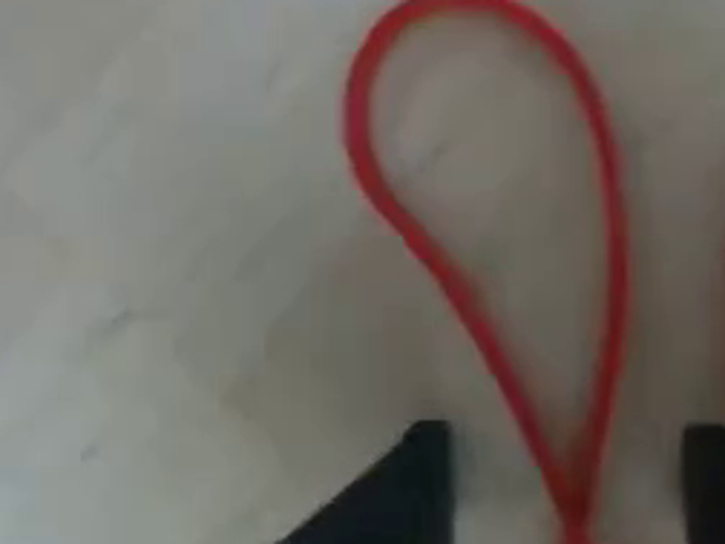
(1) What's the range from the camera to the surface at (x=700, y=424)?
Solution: ~3.5 inches
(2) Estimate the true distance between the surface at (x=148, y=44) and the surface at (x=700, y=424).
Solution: ~2.5 inches
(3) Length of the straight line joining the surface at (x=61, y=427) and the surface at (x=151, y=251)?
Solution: ~0.8 inches
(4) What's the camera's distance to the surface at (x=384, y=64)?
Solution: ~3.3 inches
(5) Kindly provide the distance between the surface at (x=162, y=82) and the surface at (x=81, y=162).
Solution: ~0.5 inches
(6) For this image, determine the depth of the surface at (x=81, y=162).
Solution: ~3.6 inches
